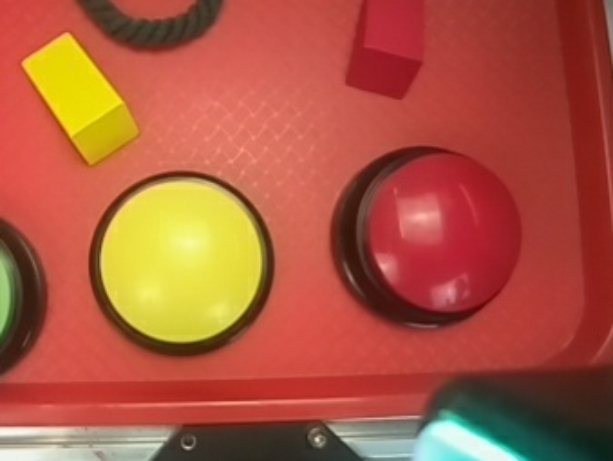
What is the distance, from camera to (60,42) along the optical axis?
27.7 cm

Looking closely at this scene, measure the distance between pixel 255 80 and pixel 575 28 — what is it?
173 mm

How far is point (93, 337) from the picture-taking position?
0.27 metres

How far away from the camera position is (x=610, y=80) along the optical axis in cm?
32.8

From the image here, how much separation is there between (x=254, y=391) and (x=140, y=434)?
0.06 meters

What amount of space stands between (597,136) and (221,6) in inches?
7.97

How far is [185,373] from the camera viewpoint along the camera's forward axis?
27.9 centimetres

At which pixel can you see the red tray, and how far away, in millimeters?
(559, 31), 339 millimeters

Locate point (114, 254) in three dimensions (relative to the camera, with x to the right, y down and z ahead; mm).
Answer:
(-80, 10, 246)

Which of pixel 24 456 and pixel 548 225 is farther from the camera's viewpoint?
pixel 548 225

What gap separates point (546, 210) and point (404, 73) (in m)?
0.10

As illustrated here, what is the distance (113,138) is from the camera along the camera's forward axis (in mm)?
275

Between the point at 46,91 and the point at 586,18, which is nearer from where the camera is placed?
the point at 46,91

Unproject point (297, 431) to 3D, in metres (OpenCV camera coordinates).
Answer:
(-0.003, 0.092, 0.272)

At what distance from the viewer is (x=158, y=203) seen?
0.25 m

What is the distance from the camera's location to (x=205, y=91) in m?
0.30

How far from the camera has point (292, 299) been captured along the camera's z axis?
29.3 cm
